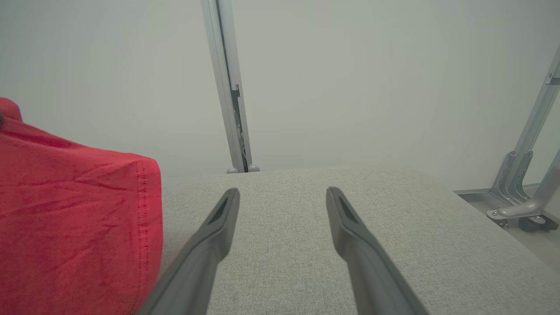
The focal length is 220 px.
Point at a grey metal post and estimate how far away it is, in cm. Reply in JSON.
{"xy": [228, 88], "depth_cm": 63.9}
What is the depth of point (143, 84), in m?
0.616
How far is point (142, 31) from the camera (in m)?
0.555
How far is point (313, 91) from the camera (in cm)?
65.2
